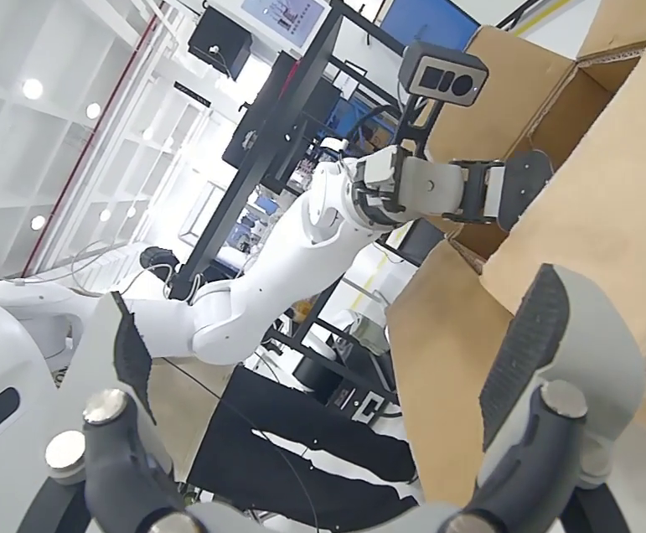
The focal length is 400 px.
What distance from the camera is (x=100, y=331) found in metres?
0.103

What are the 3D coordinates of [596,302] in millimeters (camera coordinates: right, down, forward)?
(60, 9, 84)

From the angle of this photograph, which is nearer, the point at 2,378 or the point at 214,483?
the point at 2,378

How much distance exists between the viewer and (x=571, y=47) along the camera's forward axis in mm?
2027

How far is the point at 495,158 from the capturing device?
451 mm

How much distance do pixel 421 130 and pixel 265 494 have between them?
1.087 m

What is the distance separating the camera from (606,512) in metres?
0.075

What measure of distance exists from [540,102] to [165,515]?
0.500 m

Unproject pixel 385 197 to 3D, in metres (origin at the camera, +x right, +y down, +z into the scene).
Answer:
(0.049, -0.052, 0.320)

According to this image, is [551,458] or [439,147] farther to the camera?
[439,147]

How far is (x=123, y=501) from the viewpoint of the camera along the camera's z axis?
0.220ft

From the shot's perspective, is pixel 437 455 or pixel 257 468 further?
pixel 257 468

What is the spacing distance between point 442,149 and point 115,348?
1.497 feet

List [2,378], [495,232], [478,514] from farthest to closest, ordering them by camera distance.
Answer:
1. [495,232]
2. [2,378]
3. [478,514]

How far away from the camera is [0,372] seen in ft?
1.229

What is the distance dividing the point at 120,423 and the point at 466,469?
0.774 feet

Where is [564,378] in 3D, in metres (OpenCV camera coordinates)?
(0.048, 0.023, 0.078)

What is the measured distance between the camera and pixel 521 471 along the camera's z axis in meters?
0.066

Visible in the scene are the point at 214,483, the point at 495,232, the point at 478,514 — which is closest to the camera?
the point at 478,514

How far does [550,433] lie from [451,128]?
0.463 meters

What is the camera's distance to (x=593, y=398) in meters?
0.077

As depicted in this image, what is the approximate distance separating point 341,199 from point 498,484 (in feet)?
1.196

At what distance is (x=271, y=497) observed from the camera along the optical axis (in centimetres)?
112.3
